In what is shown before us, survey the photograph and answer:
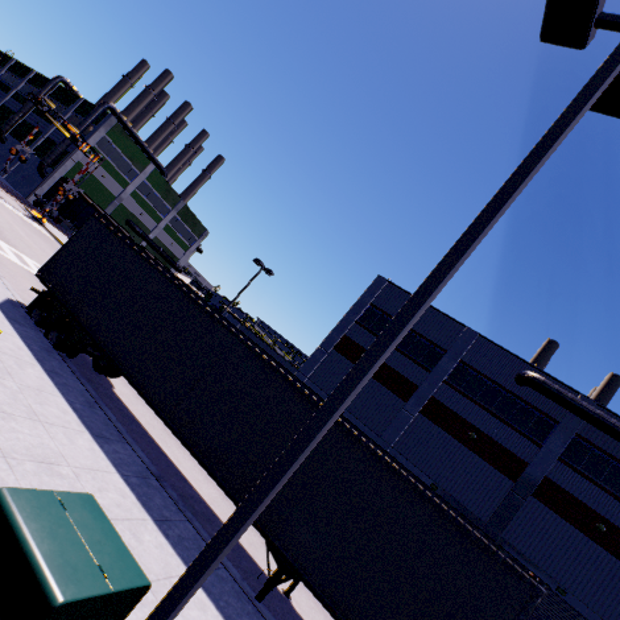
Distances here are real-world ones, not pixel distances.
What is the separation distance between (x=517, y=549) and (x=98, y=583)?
26.7 meters

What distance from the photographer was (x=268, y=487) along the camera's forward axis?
4226mm

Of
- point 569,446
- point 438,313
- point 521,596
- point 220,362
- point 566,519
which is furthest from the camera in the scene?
point 438,313

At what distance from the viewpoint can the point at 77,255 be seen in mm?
13436

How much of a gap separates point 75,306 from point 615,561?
2902 cm

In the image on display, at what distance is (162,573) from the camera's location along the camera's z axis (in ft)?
21.2

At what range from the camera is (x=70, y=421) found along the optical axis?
8.71 m

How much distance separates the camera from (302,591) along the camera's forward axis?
1058 centimetres

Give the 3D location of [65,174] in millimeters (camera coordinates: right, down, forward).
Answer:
(-30701, -16707, 53297)

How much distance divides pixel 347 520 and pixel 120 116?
2407 inches

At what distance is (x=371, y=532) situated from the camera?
7646 millimetres

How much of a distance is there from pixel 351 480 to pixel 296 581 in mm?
3650

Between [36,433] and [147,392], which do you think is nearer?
[36,433]

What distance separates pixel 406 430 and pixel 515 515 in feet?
25.6

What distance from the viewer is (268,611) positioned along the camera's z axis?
7773mm

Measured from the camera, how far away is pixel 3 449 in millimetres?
6256

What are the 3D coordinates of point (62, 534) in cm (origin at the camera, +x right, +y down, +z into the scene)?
(-240, 220, 395)

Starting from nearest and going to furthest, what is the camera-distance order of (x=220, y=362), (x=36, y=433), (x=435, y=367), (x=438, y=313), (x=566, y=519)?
(x=36, y=433), (x=220, y=362), (x=566, y=519), (x=435, y=367), (x=438, y=313)

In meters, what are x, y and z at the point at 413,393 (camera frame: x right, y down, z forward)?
(7.20, 5.96, 29.29)

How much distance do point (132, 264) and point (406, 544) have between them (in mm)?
10298

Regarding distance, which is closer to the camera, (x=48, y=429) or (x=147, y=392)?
(x=48, y=429)

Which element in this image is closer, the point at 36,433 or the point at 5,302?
the point at 36,433

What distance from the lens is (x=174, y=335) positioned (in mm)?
10929
